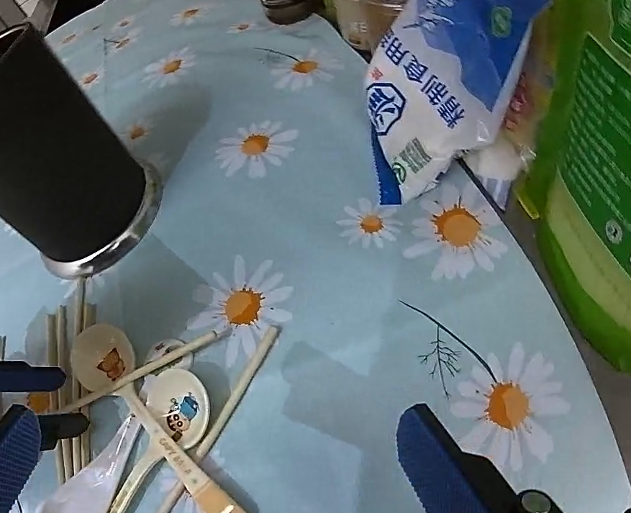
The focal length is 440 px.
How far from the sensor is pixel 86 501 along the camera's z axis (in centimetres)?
19.3

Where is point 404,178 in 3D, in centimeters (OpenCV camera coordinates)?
(5.6, -4.7, 26.7)

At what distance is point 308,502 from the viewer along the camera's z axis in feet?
0.620

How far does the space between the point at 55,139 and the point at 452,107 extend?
0.777 ft

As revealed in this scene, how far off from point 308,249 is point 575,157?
162mm

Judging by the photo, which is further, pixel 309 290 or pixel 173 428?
pixel 309 290

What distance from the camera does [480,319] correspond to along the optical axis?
8.70 inches

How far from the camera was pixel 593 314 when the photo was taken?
0.192 meters

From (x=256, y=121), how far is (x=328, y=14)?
15.2cm

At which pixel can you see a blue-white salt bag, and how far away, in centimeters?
(450, 84), 24.3 centimeters

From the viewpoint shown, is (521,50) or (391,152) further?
(391,152)

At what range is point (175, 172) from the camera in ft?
1.080

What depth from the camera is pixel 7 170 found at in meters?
0.209

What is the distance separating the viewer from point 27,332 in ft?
0.912

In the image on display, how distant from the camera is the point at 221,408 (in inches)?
8.71

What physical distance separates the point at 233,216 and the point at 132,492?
18.4 centimetres

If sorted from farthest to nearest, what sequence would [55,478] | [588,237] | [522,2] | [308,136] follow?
[308,136]
[55,478]
[588,237]
[522,2]

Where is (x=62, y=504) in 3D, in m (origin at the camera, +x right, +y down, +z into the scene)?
(-0.134, 0.138, 0.187)
